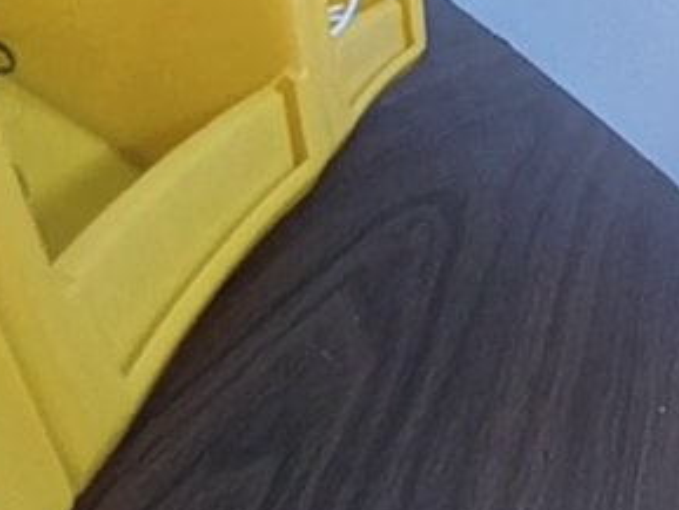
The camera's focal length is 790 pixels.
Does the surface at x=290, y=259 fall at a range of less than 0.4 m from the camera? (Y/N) Y
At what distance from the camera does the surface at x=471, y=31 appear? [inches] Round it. 19
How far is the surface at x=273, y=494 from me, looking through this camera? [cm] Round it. 16
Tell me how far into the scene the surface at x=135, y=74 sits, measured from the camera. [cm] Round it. 19
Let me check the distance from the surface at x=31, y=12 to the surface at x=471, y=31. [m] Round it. 0.33
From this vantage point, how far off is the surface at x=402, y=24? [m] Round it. 0.28
